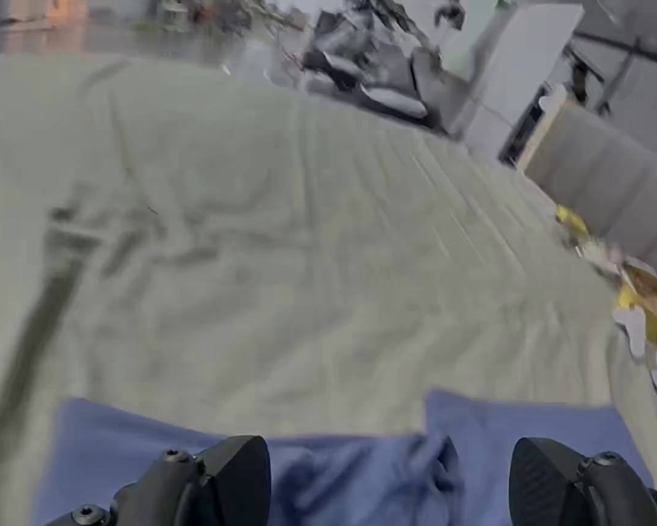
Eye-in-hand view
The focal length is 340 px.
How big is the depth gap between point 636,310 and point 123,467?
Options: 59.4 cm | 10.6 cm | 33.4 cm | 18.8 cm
33.4 cm

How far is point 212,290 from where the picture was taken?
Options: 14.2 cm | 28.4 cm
28.4 cm

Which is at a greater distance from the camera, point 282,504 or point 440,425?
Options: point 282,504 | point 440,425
point 440,425

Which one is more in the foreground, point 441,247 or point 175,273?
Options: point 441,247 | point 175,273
point 175,273

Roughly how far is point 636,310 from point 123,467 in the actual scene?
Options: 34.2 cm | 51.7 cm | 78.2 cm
78.2 cm

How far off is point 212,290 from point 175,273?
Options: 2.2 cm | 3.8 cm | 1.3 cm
3.8 cm

